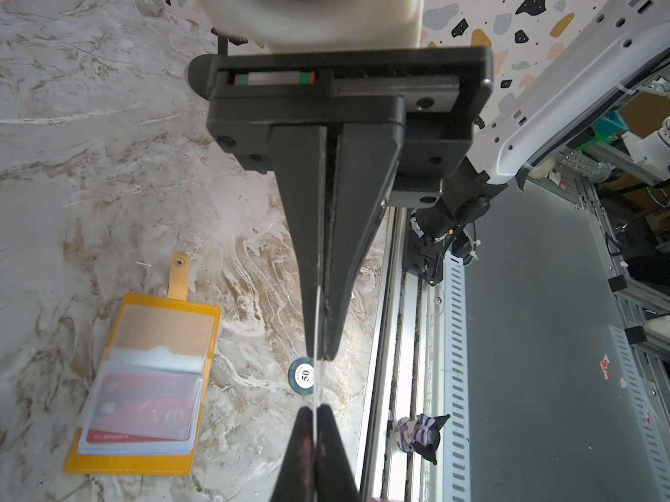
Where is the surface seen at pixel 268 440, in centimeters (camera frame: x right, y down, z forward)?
(-7.2, 18.9, 29.0)

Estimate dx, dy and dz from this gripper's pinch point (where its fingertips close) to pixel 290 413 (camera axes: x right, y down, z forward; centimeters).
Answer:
(-4.3, 11.7, 21.8)

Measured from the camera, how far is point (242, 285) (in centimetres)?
35.7

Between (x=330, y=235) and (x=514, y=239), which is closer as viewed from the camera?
(x=330, y=235)

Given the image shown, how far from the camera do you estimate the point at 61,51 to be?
0.422m

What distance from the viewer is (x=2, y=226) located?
0.287 m

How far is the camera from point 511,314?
0.508 meters

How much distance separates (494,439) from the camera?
387mm

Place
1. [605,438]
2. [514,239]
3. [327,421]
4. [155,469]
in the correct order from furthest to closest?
[514,239], [605,438], [155,469], [327,421]

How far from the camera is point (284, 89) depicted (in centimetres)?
10.6

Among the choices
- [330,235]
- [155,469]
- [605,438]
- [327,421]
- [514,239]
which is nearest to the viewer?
[327,421]

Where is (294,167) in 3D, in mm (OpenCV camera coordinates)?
(-15, -28, 102)

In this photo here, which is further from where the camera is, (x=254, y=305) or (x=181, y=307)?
(x=254, y=305)

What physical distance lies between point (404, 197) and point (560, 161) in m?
0.898

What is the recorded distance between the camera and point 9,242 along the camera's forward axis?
0.283 m

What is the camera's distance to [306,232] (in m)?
0.103

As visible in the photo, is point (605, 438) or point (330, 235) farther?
point (605, 438)

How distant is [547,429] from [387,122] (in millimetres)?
523

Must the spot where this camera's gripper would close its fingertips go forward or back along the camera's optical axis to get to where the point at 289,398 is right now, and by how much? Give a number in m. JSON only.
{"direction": "forward", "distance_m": 0.226}

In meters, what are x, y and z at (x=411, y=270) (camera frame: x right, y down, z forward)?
(0.121, 0.031, 0.470)

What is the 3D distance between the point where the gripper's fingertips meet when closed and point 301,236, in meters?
0.061

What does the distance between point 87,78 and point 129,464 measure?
0.503 metres

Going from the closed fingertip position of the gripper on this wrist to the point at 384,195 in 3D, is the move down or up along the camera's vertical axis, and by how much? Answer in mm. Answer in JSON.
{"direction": "up", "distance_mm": 73}

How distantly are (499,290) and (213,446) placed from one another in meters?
0.501

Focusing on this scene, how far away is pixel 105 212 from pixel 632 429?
84.8cm

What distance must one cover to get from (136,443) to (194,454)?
53mm

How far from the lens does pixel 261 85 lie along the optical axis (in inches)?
4.20
